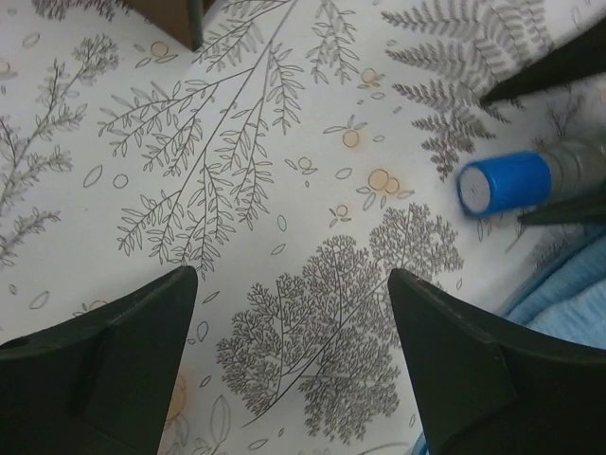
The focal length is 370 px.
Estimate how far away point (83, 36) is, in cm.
16.0
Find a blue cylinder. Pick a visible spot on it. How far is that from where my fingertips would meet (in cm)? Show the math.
Where the fingertips would meet: pixel (292, 276), depth: about 14.9 cm
Blue cylinder: pixel (493, 185), depth: about 16.4 cm
Forward = object depth - fingertip depth = 16.4 - 14.9 = 1.5 cm
Right of the fingertips: about 9.0 cm
Down from the fingertips: about -3.8 cm
Straight-line distance = sqrt(forward^2 + right^2 + down^2) = sqrt(1.5^2 + 9.0^2 + (-3.8)^2) = 9.9 cm
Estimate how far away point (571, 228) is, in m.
0.202
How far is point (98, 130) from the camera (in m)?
0.160
